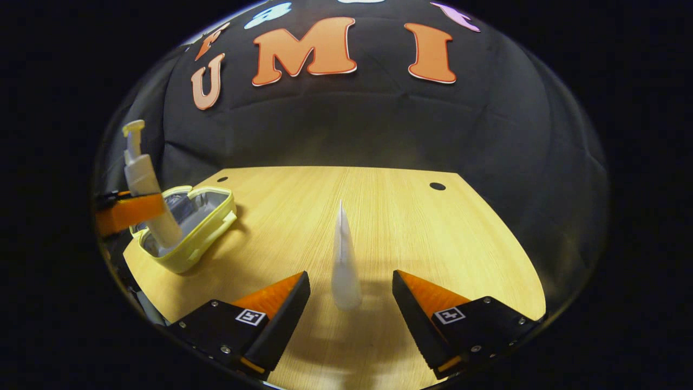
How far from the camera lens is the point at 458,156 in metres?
0.557

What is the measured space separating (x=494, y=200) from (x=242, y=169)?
116.6cm

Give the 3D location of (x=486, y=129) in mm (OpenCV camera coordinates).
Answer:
(526, -300, 444)

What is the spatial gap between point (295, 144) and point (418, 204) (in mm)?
488

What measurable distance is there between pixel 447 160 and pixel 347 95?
450 mm

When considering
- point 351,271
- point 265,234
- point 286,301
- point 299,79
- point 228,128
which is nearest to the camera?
point 286,301

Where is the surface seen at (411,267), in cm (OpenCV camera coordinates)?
(10.9, 13.0, 26.4)

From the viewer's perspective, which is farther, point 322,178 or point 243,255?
point 322,178

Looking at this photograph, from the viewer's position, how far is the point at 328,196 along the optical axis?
47.5 centimetres

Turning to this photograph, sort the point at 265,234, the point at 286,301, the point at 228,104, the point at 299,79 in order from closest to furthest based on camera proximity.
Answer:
the point at 286,301 < the point at 265,234 < the point at 299,79 < the point at 228,104

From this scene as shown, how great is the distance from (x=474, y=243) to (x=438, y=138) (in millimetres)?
425

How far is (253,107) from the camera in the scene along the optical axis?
0.492 m

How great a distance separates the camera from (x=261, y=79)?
406mm

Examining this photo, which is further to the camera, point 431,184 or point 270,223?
point 431,184

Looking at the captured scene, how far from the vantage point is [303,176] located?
0.596 meters

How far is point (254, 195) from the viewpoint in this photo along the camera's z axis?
0.498 metres

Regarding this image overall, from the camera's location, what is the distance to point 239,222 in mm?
377

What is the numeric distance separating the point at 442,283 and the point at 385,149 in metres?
0.512

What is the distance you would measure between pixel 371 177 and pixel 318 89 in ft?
1.253

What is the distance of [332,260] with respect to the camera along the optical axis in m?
0.288

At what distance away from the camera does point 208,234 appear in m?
0.273

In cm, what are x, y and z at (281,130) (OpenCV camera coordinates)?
(-24.4, -29.0, 56.6)

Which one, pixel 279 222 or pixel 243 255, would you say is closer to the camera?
pixel 243 255
